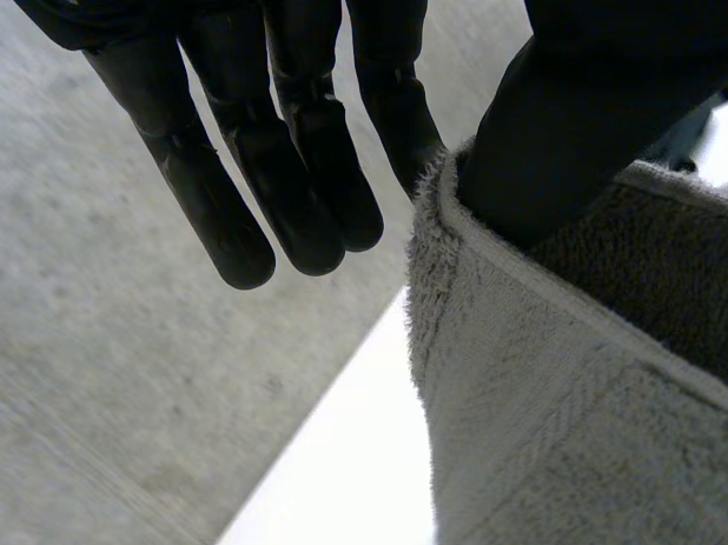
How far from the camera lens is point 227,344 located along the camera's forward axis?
657mm

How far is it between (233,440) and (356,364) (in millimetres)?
209

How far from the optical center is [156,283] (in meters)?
0.625

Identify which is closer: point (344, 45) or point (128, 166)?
point (128, 166)

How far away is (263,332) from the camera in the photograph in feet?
2.270

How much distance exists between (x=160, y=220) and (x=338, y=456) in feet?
1.318

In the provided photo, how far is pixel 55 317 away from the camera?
54.9 cm

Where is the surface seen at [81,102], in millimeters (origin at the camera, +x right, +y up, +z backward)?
(-385, 232, -634)

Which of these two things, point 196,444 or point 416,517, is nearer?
point 416,517

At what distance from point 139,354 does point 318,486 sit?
283 millimetres

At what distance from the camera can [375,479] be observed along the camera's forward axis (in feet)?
1.442

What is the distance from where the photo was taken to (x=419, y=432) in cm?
45.0

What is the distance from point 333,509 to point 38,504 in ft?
1.062

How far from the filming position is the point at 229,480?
60.7cm

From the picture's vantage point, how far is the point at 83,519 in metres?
0.511

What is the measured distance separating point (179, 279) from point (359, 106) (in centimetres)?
52.0

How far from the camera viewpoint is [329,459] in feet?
1.751

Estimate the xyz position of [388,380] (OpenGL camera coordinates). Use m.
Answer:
(0.031, -0.139, -0.592)

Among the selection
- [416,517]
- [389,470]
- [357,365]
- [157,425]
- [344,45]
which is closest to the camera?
[416,517]

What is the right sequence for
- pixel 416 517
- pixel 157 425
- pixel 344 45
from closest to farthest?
pixel 416 517, pixel 157 425, pixel 344 45

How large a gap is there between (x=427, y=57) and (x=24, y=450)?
1.082m

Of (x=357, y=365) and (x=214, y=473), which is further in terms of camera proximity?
(x=357, y=365)

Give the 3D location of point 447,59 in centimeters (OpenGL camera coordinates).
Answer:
(20.9, 53.8, -116.5)
